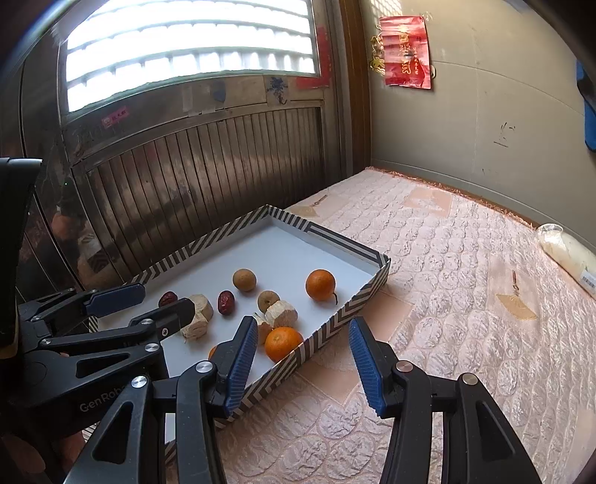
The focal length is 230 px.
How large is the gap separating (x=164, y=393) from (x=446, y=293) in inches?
11.23

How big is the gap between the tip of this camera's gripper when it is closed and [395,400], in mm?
75

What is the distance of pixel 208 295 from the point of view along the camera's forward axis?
10.47 inches

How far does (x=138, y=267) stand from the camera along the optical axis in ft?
1.153

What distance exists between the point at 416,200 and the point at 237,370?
0.475m

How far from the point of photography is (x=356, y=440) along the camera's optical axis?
5.23 inches

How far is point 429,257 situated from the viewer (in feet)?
0.941

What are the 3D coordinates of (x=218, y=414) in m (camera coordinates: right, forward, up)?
(-0.026, 0.060, -0.050)

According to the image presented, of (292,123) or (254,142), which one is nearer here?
(254,142)

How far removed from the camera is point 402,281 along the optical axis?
0.259 meters

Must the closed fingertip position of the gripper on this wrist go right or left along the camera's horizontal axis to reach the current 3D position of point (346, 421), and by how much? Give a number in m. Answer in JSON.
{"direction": "right", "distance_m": 0.036}

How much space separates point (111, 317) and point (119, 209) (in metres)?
0.179

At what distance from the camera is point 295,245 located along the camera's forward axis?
0.332 m

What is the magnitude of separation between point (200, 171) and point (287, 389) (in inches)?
15.75

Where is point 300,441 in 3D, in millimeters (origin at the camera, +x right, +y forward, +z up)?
(1, 137, -135)

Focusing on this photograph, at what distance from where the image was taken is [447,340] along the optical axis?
18.8 cm

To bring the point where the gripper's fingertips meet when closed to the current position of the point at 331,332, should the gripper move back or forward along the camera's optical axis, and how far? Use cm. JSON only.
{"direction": "forward", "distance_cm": 7.0}

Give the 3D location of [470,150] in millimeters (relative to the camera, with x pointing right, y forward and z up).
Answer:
(535, 502, 356)

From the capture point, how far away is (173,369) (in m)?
0.188

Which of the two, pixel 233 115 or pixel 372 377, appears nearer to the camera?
pixel 372 377

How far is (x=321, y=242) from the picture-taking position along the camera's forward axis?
31.1 centimetres

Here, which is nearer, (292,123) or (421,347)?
(421,347)

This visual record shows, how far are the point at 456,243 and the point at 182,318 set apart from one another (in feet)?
1.238

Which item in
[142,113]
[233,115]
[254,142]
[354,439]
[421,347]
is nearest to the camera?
[354,439]

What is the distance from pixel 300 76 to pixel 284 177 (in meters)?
0.287

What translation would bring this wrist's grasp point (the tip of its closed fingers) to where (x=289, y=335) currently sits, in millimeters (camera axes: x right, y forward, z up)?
(-9, 55, -23)

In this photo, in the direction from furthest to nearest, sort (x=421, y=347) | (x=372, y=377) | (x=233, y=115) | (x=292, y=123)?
(x=292, y=123) → (x=233, y=115) → (x=421, y=347) → (x=372, y=377)
